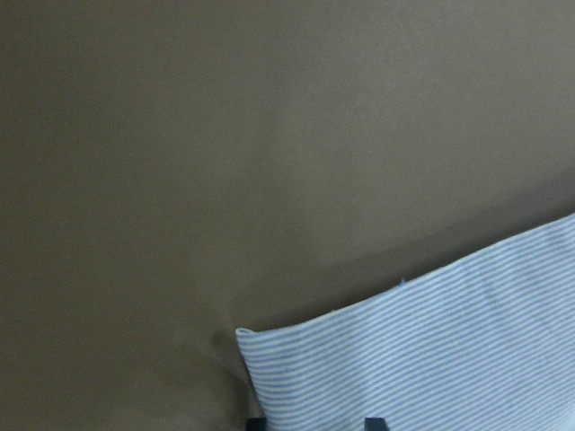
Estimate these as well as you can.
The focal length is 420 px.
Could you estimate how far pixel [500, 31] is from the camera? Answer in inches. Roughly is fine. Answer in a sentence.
The camera sees pixel [500, 31] at a depth of 7 inches.
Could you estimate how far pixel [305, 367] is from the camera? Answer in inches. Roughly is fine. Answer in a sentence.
The camera sees pixel [305, 367] at a depth of 6 inches.
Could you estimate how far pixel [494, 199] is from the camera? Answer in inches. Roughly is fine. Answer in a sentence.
The camera sees pixel [494, 199] at a depth of 8 inches.
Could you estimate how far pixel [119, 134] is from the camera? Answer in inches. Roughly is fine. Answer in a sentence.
The camera sees pixel [119, 134] at a depth of 5 inches.
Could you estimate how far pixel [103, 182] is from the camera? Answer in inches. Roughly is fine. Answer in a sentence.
The camera sees pixel [103, 182] at a depth of 5 inches.
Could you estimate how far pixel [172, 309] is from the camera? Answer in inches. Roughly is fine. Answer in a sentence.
The camera sees pixel [172, 309] at a depth of 6 inches.
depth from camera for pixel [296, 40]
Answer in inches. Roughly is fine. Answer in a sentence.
The camera is separated from pixel [296, 40] by 6 inches.
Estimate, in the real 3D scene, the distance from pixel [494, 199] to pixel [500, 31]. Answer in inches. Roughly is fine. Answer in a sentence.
From pixel [494, 199] to pixel [500, 31] it is 3 inches.
